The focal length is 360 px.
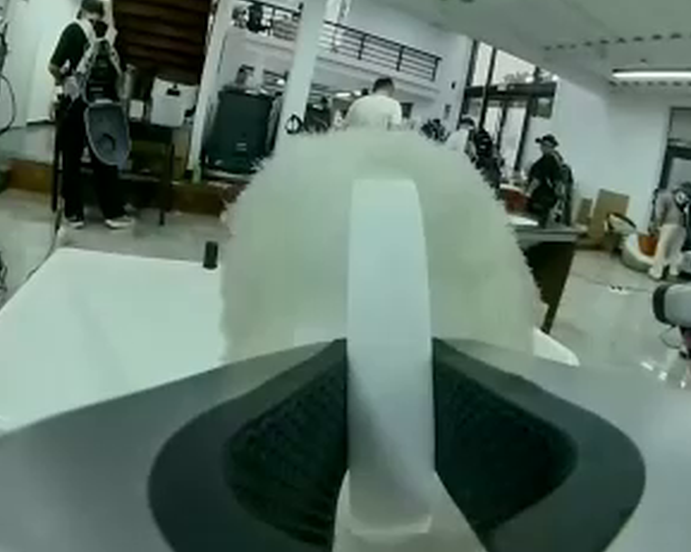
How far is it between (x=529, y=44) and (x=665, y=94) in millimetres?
2556

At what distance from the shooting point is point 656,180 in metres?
4.326

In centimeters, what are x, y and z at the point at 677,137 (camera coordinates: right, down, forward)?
(520.3, -181.7, 399.5)

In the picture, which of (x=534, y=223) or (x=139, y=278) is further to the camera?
(x=534, y=223)

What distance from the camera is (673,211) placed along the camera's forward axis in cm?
365.6

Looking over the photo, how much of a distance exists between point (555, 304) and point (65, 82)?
3.622m

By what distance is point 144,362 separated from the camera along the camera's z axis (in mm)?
1111

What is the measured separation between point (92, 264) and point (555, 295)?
2.430 metres

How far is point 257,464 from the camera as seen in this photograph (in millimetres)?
81

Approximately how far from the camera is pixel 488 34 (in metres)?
3.578

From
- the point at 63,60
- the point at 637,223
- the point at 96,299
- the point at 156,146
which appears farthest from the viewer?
the point at 637,223

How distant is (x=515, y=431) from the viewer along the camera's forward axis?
0.079 m

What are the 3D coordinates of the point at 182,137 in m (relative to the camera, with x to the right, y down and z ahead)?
(-1.591, -1.247, 3.148)

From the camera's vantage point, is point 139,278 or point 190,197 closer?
point 139,278

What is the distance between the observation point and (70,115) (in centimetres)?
214.5

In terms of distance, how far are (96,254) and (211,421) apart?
121.5 centimetres

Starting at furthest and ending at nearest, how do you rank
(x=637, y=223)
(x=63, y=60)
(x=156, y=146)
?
(x=637, y=223) > (x=156, y=146) > (x=63, y=60)

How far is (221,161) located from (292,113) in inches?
35.72

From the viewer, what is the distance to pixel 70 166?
90.28 inches

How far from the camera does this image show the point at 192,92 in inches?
138.28

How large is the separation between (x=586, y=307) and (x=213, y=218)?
139.74 inches

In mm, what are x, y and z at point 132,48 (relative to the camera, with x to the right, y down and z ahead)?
(-2902, -2758, 3759)

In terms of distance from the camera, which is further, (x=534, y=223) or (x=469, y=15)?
(x=469, y=15)
